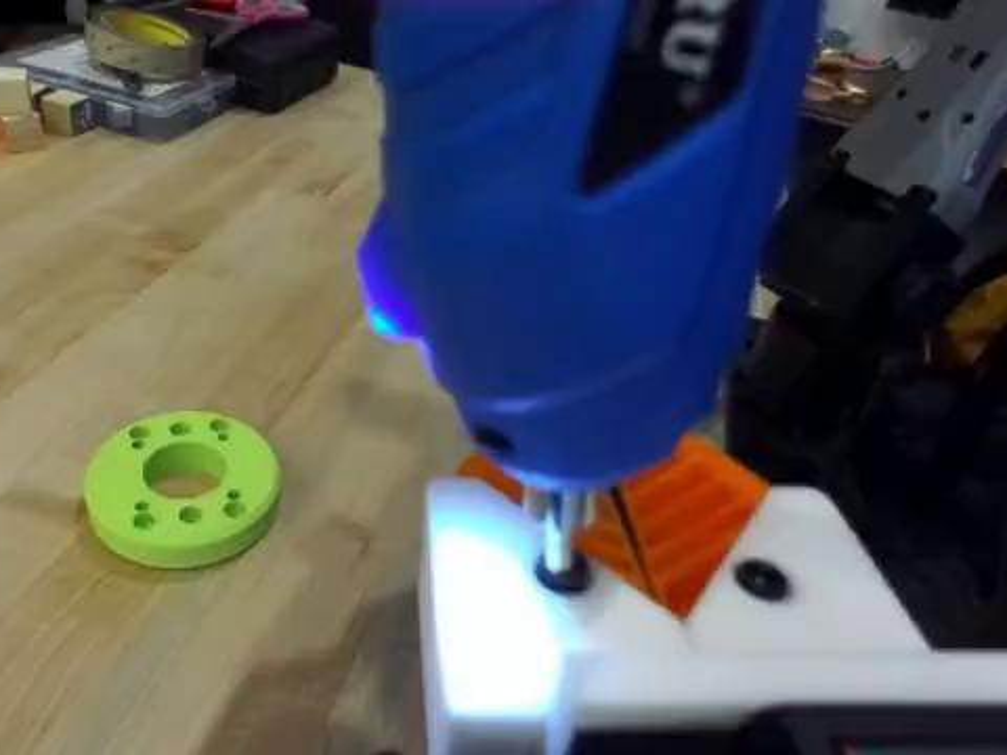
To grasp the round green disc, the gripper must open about 8.5 cm.
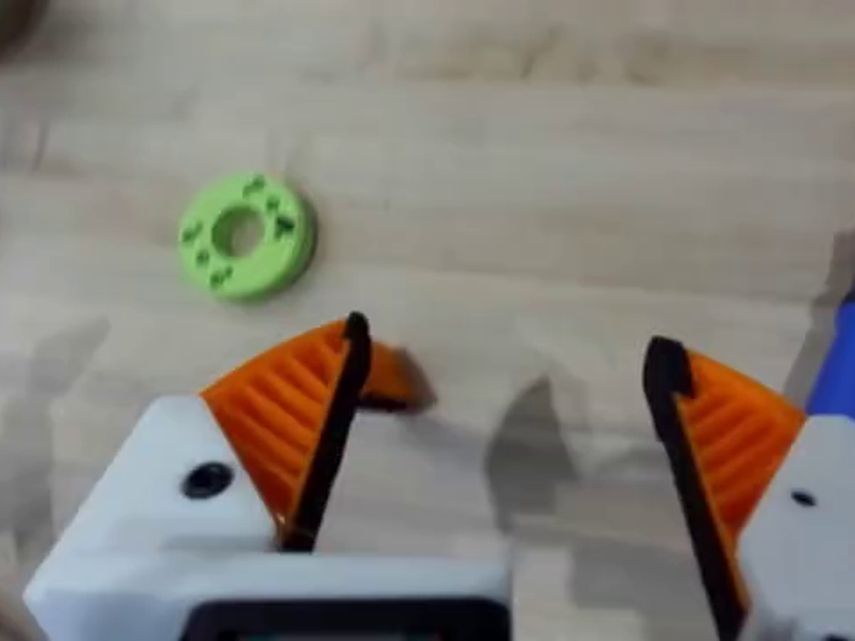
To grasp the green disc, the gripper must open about 8.3 cm.
